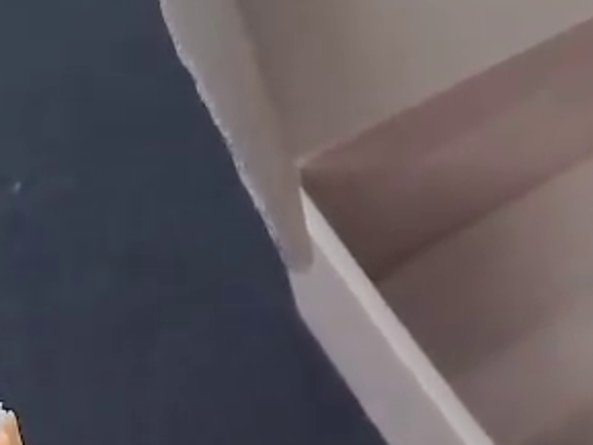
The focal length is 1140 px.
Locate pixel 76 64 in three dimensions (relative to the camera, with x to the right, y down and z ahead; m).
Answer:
(-0.096, -0.067, 0.470)

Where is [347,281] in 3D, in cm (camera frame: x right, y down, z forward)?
(1.4, 1.6, 30.3)

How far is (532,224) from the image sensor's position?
1.335ft

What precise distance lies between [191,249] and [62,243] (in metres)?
0.052

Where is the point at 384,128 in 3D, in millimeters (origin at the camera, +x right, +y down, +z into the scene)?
(26, -28, 335)

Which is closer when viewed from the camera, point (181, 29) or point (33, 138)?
point (181, 29)

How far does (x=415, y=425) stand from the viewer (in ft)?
1.046

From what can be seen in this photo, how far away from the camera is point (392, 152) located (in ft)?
1.139

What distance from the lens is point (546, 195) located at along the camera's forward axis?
0.413 m

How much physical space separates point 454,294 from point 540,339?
0.034 m

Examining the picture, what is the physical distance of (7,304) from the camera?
0.410 m

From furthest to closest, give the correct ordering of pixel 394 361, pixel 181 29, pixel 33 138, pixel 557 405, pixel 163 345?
pixel 33 138 → pixel 163 345 → pixel 557 405 → pixel 394 361 → pixel 181 29

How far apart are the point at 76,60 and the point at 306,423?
19.3 centimetres

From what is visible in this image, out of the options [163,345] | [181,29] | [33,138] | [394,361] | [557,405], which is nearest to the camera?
[181,29]

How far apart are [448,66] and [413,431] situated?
0.109m

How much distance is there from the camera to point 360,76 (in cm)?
32.3

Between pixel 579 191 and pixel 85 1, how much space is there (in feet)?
0.767

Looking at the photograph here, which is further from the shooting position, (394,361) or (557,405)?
(557,405)

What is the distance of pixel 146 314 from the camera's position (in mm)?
403

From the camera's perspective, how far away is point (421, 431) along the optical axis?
12.43 inches

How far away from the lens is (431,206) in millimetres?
385

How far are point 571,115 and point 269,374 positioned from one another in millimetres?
138

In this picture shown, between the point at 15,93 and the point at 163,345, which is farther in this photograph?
the point at 15,93
